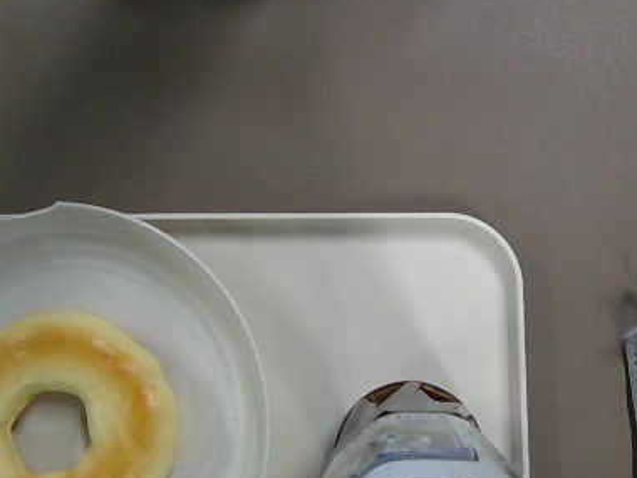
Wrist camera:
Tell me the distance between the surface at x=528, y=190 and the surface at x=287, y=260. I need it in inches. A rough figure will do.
My estimate is 5 inches.
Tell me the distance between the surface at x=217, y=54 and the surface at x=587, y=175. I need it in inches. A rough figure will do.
My estimate is 7 inches.
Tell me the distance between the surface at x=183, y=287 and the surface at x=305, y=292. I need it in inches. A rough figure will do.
My estimate is 2 inches.
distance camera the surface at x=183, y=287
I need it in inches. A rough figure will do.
It's roughly 14 inches from the lens.
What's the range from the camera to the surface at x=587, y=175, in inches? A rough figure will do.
The depth is 14 inches.
